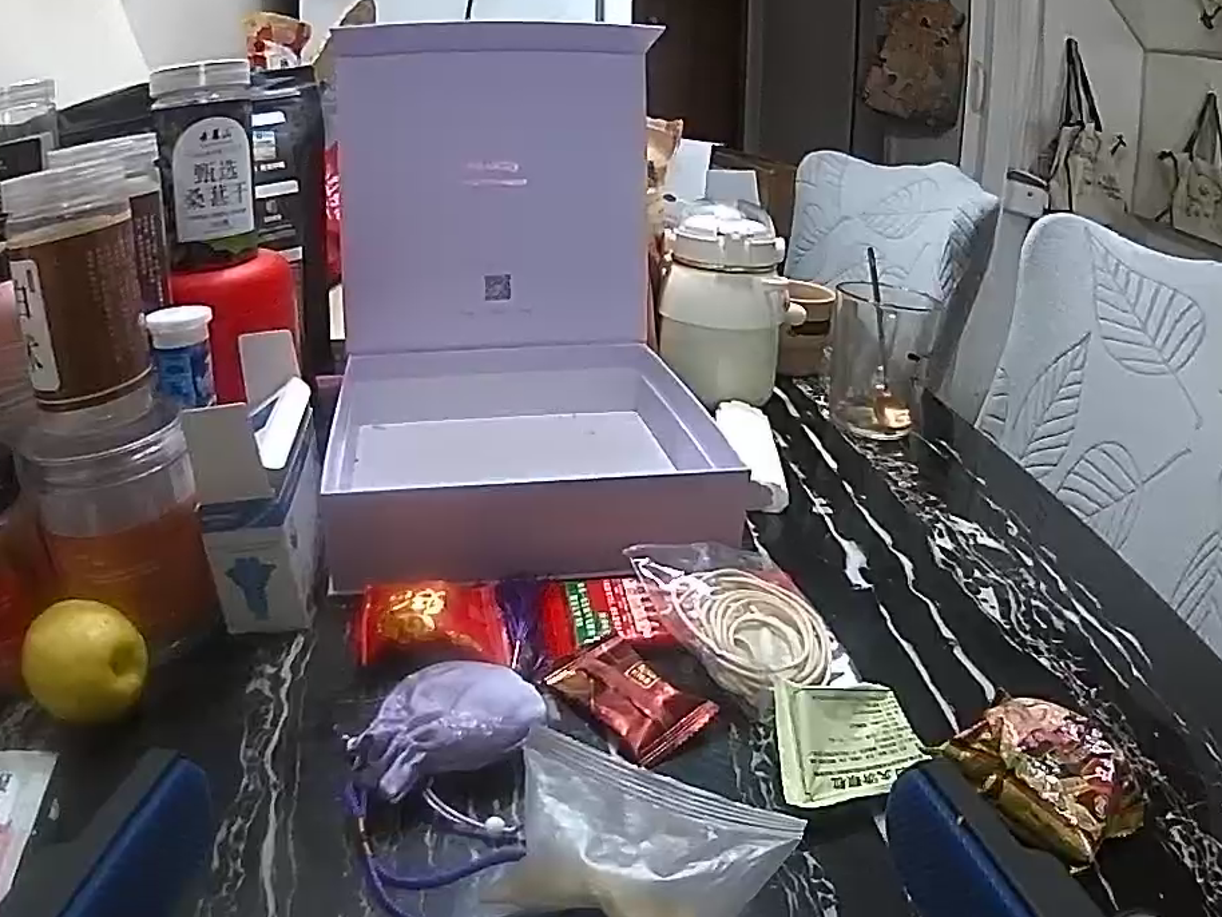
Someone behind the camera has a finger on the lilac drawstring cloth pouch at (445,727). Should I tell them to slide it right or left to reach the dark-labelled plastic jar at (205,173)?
Left.
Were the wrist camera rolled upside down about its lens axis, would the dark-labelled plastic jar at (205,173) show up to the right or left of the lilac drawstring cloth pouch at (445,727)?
Right.
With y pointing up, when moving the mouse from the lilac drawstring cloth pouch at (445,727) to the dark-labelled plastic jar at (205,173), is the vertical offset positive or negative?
Positive.
